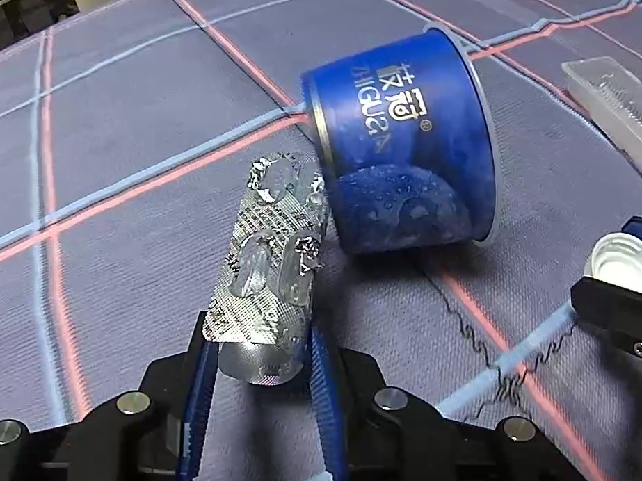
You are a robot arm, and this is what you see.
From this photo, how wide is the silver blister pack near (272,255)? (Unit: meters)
0.025 m.
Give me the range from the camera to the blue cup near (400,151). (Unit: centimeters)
11.4 cm.
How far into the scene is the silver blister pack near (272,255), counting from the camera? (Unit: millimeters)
116 mm.
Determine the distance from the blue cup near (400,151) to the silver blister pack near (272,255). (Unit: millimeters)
46 mm.
